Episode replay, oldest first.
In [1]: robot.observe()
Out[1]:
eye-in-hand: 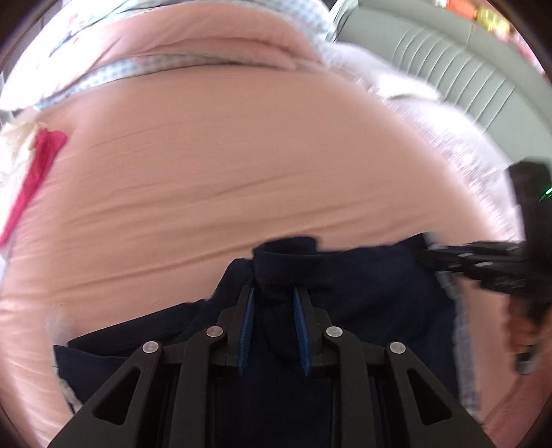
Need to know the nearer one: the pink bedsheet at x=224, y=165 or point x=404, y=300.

point x=404, y=300

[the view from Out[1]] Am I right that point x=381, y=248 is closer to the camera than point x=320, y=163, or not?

Yes.

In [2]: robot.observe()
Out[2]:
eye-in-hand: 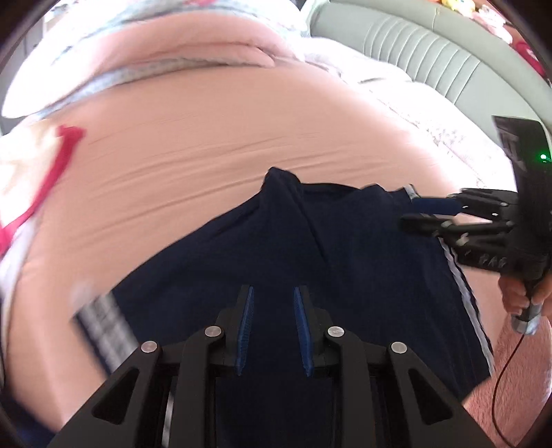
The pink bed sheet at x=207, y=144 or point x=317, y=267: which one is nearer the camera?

point x=317, y=267

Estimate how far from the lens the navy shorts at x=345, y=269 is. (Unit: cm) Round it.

15

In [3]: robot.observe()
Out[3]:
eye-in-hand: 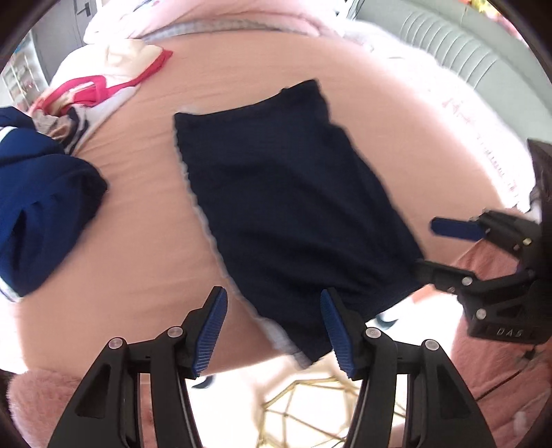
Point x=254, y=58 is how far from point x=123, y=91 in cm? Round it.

36

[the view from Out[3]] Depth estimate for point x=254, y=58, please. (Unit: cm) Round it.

44

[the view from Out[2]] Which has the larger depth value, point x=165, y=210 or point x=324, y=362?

point x=165, y=210

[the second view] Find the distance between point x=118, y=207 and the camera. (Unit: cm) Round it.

19

